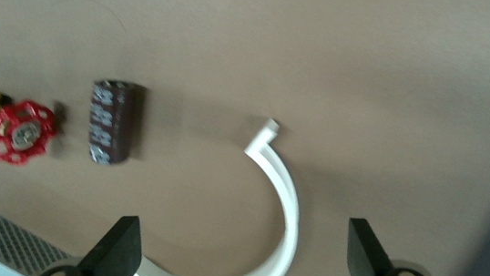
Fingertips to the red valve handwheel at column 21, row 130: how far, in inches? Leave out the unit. 8.1
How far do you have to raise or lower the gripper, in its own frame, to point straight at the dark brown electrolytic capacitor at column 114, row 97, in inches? up: 2.3
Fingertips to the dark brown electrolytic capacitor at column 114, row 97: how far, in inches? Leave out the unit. 6.0
